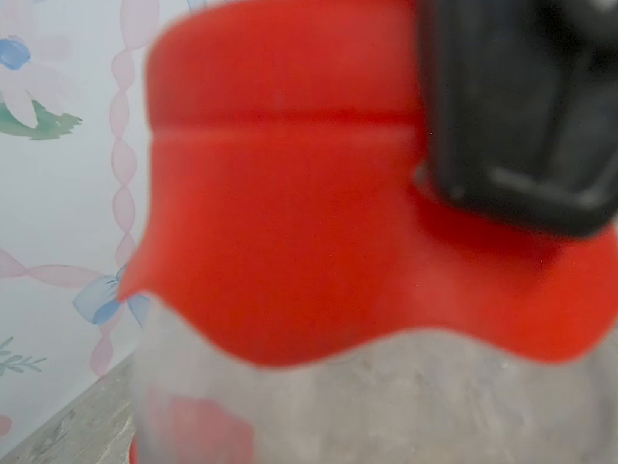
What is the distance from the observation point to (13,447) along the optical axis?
0.51 m

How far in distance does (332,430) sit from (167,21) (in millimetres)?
580

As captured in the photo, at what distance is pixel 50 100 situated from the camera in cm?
49.5

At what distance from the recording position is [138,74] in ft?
1.80

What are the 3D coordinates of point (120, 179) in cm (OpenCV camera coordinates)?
(-23.1, -5.8, 55.1)

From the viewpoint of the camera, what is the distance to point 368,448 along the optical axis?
8.7 cm

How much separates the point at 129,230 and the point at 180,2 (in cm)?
28.0

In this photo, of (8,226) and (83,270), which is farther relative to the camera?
(83,270)

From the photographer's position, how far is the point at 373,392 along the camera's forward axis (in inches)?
3.77

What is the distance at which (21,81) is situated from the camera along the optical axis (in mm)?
479

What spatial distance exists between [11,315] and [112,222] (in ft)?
0.47

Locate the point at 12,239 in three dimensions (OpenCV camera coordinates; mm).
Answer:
(-320, 11, 489)

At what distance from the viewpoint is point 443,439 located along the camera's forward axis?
0.09 meters

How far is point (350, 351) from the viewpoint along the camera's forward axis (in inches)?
2.67

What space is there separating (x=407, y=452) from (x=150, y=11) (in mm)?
584

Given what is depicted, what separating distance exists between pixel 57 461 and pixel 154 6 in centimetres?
50.1

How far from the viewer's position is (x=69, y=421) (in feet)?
1.61

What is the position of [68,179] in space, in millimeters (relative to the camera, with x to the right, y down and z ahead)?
(-274, -54, 515)

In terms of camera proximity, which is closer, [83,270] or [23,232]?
[23,232]

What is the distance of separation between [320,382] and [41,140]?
51.0cm
